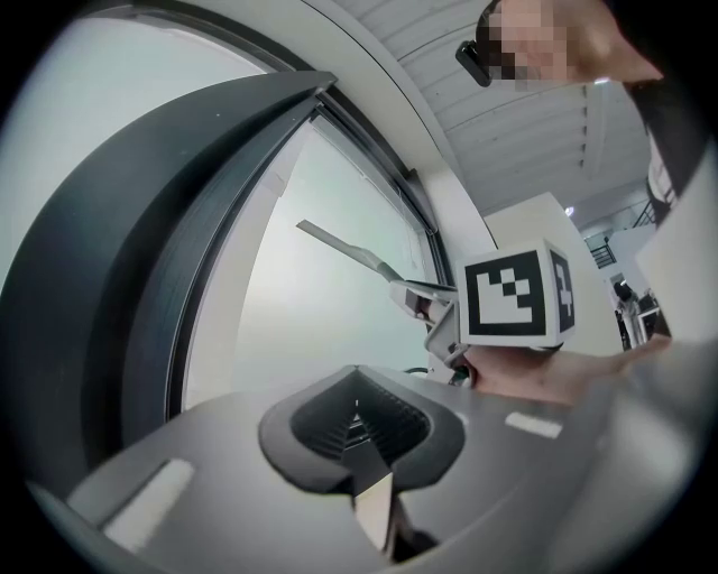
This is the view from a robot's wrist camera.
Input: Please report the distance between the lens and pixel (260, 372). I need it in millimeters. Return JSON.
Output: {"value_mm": 165}
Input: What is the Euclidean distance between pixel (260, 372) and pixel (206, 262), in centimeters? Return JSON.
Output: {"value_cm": 13.8}
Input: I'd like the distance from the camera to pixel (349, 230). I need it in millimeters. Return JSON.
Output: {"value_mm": 391}
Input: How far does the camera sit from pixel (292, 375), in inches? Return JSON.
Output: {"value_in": 7.6}
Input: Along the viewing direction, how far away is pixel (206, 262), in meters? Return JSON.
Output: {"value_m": 0.150}
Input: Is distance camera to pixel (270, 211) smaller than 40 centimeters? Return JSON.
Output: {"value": true}
